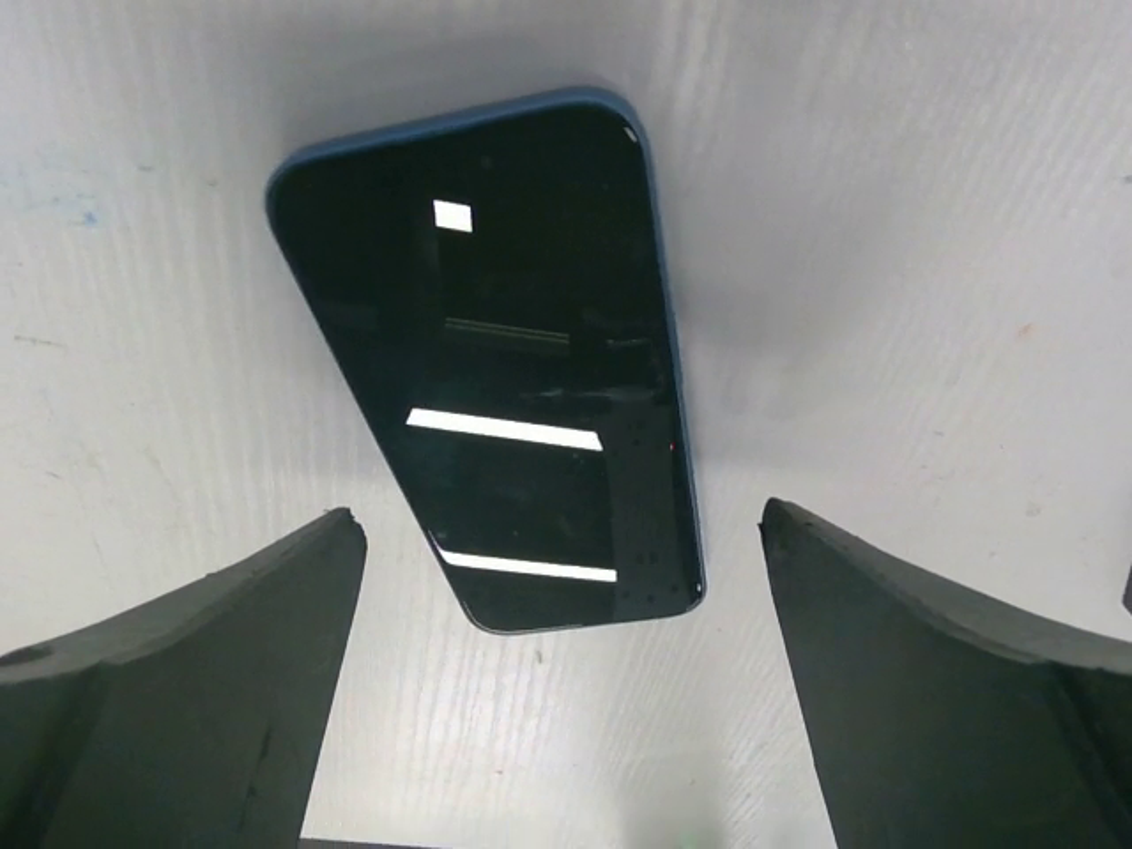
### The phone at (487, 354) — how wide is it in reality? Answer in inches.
Approx. 2.8 inches

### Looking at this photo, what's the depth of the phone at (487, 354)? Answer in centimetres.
Approx. 14.8 centimetres

